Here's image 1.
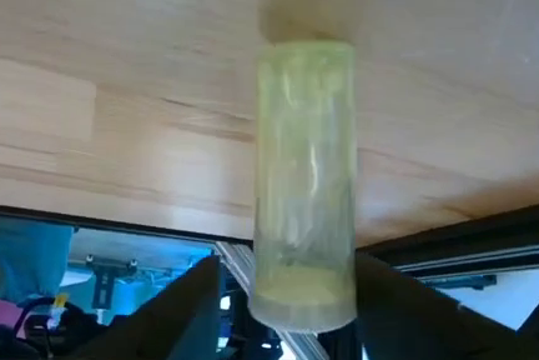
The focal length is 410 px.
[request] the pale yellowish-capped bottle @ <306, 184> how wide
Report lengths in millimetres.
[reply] 24 millimeters
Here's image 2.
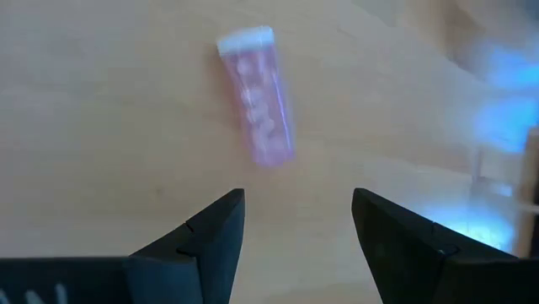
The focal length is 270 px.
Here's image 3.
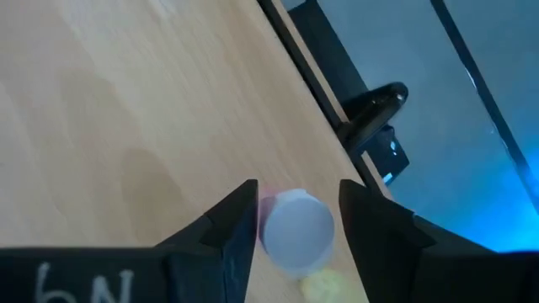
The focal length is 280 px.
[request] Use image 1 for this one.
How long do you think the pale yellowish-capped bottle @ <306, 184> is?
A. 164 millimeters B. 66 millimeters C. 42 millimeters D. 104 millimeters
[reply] B.
